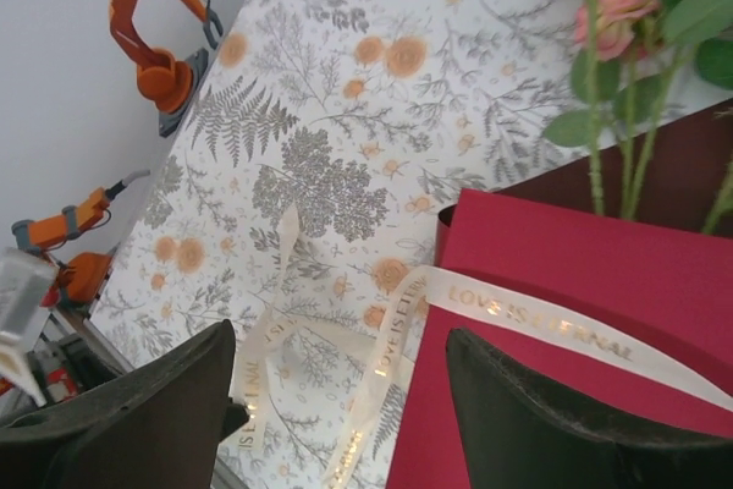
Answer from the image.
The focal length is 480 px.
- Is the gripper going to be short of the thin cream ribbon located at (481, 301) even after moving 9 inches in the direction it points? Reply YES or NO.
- NO
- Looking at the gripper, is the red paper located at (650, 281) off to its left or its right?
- With respect to the fingers, the red paper located at (650, 281) is located on the right.
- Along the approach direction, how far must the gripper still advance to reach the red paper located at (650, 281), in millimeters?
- The red paper located at (650, 281) lies ahead of the gripper tips, along the gripper axis, by 97 millimeters.
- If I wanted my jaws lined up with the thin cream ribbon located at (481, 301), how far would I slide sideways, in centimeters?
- Measured left/right from the fingertips, the thin cream ribbon located at (481, 301) sits 8.9 centimeters to the right.
